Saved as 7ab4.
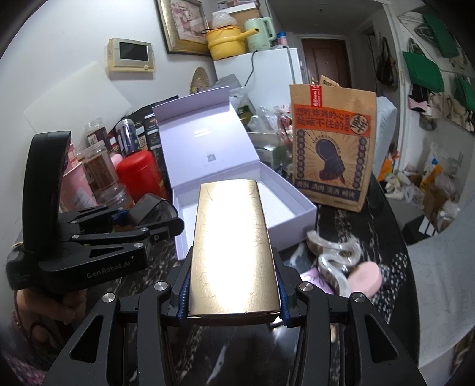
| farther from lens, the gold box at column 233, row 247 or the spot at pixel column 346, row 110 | spot at pixel column 346, row 110 |
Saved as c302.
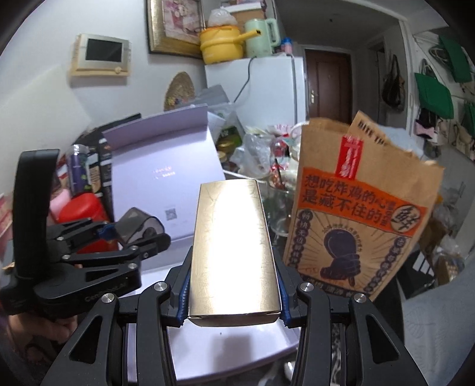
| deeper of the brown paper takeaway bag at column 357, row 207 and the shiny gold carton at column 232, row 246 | brown paper takeaway bag |
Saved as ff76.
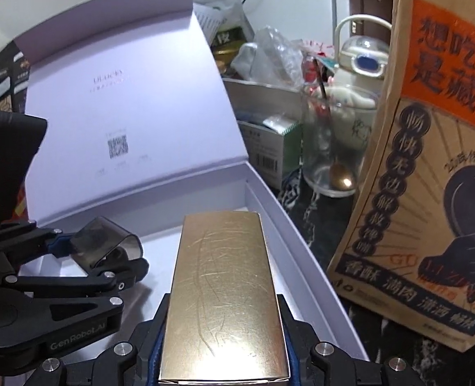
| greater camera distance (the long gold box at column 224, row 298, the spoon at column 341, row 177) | spoon |
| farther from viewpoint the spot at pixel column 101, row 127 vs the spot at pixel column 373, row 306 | spot at pixel column 101, row 127 |
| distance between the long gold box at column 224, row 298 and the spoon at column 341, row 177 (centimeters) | 22.2 |
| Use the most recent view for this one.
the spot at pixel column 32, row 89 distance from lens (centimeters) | 21.1 |
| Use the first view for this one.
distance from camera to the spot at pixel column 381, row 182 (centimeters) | 138.3 |
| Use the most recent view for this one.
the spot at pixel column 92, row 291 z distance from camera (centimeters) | 11.5 |
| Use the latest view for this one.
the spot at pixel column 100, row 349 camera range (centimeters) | 14.8 |
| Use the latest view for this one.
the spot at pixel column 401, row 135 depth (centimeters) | 9.5 |
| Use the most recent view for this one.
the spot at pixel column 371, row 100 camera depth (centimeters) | 25.4 |
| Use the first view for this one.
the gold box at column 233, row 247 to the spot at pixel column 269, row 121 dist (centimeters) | 51.5 |
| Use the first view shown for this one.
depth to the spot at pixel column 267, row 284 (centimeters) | 8.3 |
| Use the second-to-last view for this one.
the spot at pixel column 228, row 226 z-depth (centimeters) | 10.9 |
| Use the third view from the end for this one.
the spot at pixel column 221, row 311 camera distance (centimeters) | 7.4 |
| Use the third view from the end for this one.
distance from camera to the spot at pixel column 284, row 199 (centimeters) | 36.5 |
